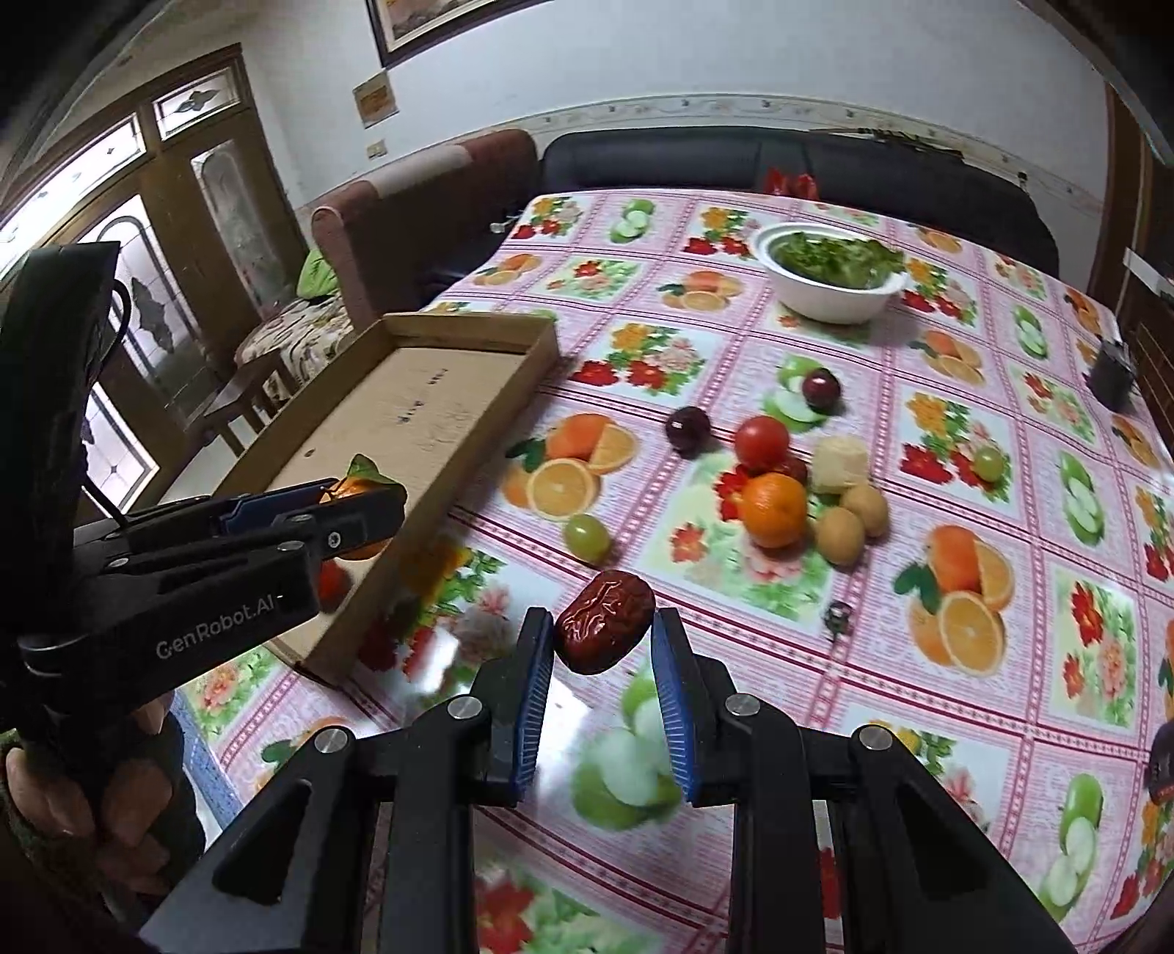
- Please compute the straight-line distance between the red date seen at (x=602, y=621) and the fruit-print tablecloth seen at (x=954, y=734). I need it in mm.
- About 176mm.
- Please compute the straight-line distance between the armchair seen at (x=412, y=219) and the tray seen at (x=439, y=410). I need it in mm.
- About 1269mm.
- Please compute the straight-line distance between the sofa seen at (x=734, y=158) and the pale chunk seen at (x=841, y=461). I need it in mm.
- About 1389mm.
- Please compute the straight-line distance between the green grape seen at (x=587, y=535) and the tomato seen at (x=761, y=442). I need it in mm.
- About 107mm.
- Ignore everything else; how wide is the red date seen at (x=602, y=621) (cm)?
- About 2.1cm.
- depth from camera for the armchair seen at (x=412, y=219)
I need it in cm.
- About 114.7cm.
